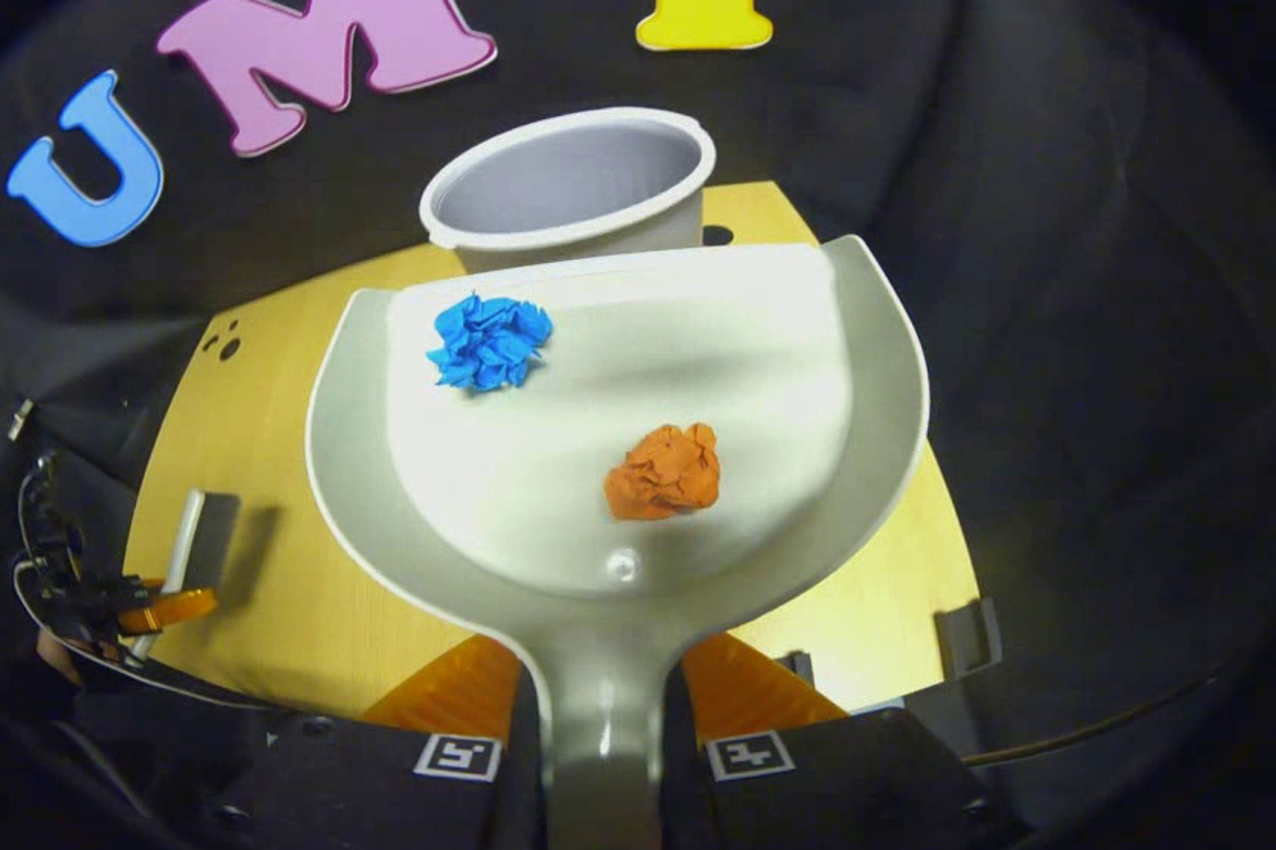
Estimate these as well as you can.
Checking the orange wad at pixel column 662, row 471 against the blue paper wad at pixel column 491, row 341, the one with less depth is the orange wad.
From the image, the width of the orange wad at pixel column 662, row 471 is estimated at 1.5 in.
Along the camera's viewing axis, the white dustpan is 6.1 in out.
